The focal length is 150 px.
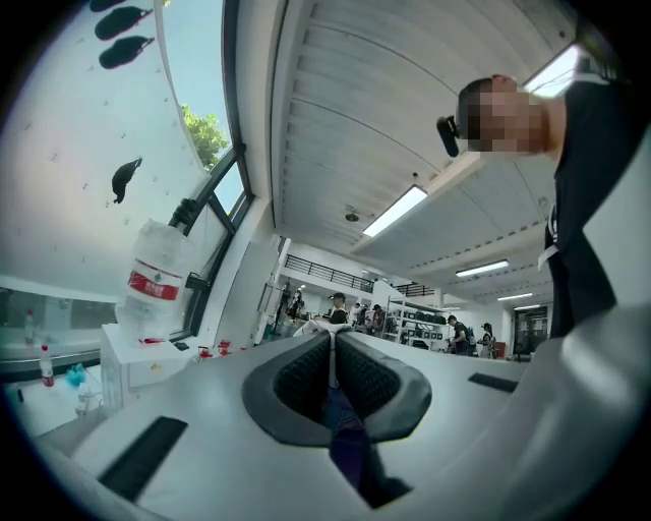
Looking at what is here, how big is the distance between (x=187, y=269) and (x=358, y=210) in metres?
2.449

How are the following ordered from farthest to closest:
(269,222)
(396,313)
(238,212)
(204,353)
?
(396,313) → (269,222) → (238,212) → (204,353)

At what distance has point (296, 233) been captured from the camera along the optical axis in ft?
11.583

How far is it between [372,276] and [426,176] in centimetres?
371.1

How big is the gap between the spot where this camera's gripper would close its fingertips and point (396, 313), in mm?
3934

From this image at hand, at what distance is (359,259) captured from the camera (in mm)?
3819

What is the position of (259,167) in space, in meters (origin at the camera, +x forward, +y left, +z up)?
(1.662, 0.867, 1.138)

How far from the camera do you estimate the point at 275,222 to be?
318.4 centimetres

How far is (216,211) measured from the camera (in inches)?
55.57

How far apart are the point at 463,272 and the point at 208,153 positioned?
447.5cm

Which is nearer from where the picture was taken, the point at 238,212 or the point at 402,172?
the point at 402,172

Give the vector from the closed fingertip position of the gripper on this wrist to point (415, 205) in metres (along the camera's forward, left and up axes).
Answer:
(1.450, -0.967, 0.658)

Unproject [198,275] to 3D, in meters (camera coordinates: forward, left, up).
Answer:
(1.437, 1.484, -0.193)

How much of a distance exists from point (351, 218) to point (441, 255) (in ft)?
7.890

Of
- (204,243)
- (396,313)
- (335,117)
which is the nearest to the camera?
(335,117)

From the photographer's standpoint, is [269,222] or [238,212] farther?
[269,222]

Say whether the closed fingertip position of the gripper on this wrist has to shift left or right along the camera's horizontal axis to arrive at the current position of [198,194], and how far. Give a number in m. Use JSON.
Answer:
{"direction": "left", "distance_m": 1.177}

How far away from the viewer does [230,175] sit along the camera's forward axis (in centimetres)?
150.0

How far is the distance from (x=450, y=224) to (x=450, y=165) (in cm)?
111.4

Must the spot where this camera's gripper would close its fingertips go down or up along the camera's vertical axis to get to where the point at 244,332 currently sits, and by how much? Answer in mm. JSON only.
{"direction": "down", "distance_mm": 890}

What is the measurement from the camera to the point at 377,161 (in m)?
1.556

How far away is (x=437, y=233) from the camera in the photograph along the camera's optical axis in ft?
7.739

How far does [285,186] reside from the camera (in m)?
2.337

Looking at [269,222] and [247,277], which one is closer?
[247,277]

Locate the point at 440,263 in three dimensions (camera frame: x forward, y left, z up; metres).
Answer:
(3.131, -2.601, -0.111)

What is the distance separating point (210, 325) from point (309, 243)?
253.9cm

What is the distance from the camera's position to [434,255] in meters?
3.057
